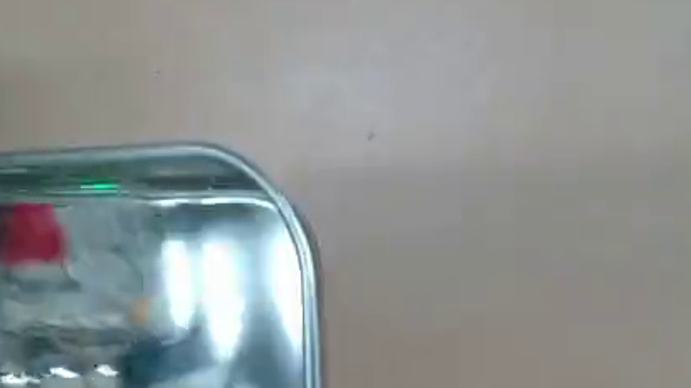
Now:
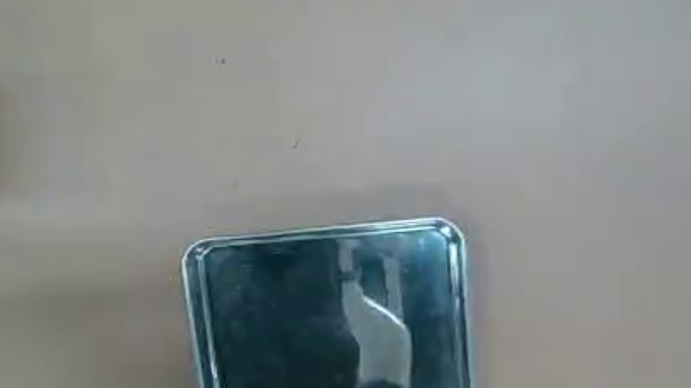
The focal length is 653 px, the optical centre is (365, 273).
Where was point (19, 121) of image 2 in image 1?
[30, 128]
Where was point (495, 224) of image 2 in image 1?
[577, 207]
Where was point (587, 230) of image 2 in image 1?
[660, 206]
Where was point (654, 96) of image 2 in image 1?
out of view
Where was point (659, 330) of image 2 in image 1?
out of view
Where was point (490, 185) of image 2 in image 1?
[571, 168]
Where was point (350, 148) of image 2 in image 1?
[431, 138]
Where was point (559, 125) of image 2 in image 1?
[631, 102]
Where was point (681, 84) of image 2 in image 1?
out of view
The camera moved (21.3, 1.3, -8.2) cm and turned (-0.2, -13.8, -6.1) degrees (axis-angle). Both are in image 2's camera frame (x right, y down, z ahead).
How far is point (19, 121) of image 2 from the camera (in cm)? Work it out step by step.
In image 1: (30, 128)
Lens distortion: small
Corrected for the turn = (30, 128) rotated by (0.2, 13.8, 6.1) degrees = (225, 114)
Parallax in x = 225 - 19 = 206 px
Pixels from centre = 225 - 365 = -140 px
Depth = (focal length × move right - pixels from centre × move ahead) / parallax = (653 × 21.3 - (-140) × (-8.2)) / 206 = (13908.9 - 1148) / 206 = 12760.9 / 206 = 61.9 cm
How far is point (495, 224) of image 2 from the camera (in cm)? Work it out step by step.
In image 1: (577, 207)
Lens distortion: small
Corrected for the turn = (577, 207) rotated by (0.2, 13.8, 6.1) degrees = (777, 231)
Parallax in x = 777 - 495 = 282 px
Pixels from centre = 777 - 365 = 412 px
Depth = (focal length × move right - pixels from centre × move ahead) / parallax = (653 × 21.3 - 412 × (-8.2)) / 282 = (13908.9 - (-3378.4)) / 282 = 17287.3 / 282 = 61.3 cm
